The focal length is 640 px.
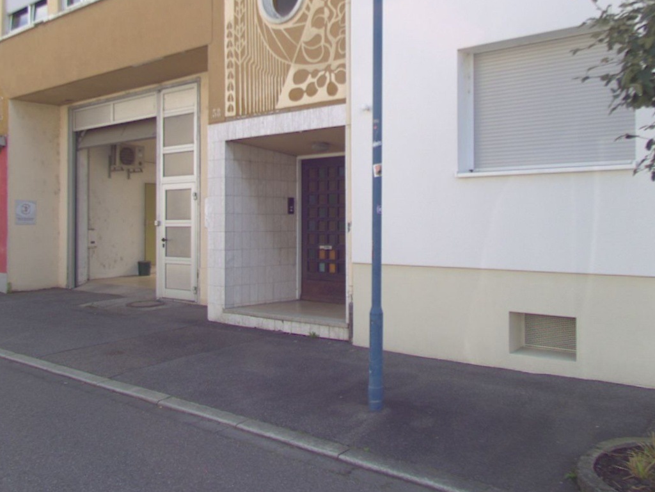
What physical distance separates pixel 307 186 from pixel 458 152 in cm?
377

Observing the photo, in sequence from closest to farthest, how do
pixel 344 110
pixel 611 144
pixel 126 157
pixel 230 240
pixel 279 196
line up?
pixel 611 144 < pixel 344 110 < pixel 230 240 < pixel 279 196 < pixel 126 157

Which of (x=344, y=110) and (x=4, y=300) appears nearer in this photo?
(x=344, y=110)

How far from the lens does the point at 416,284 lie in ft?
22.6

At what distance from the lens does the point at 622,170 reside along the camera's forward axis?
18.2ft

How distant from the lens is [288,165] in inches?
386

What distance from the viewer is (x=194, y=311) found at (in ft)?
34.3

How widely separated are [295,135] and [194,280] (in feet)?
12.7

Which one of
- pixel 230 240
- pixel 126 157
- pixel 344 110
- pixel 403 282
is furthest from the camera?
pixel 126 157

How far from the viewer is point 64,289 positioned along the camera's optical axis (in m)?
13.9

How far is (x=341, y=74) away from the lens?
7.64m

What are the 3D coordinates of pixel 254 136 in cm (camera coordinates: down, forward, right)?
(-144, 857, -99)

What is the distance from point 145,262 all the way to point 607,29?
13.4 m

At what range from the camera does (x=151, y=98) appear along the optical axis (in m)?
11.9

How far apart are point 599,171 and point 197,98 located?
728 cm

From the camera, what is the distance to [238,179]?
9063 mm

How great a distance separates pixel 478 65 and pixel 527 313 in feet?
8.37

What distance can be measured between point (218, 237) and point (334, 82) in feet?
13.2

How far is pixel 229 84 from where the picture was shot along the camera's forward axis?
29.1 feet

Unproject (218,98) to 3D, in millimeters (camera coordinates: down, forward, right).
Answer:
(-2423, 10682, -1846)

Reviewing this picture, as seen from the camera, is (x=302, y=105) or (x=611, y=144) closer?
(x=611, y=144)

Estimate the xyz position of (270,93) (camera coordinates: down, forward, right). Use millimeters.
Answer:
(-1962, 8394, -752)
